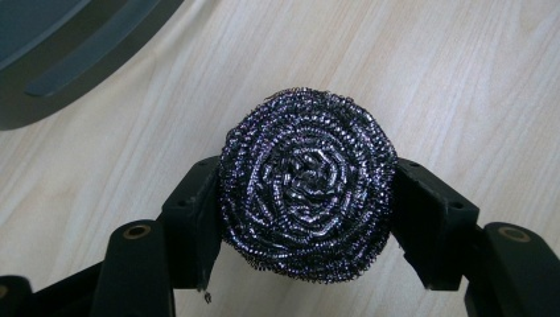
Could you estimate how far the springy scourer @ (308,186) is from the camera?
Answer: about 8.4 cm
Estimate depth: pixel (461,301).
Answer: about 13.7 cm
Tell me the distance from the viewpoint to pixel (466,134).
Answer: about 14.5 cm
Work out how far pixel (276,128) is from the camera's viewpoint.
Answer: about 8.7 cm
